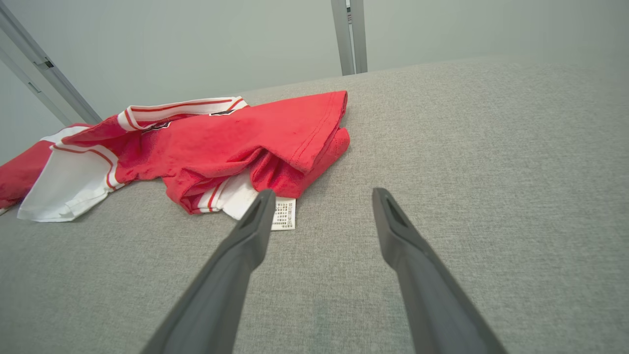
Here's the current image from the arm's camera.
depth of the spot at (62, 87) (cm) = 80.4
nearer to lens (the spot at (368, 224) / the spot at (179, 48)) = spot at (368, 224)
point-to-point distance the spot at (57, 200)–the spot at (368, 224) (cm) = 38.7
nearest pick (the spot at (159, 250), the spot at (57, 200)) = spot at (159, 250)
closer one (the spot at (260, 312), the spot at (482, 109)) = spot at (260, 312)
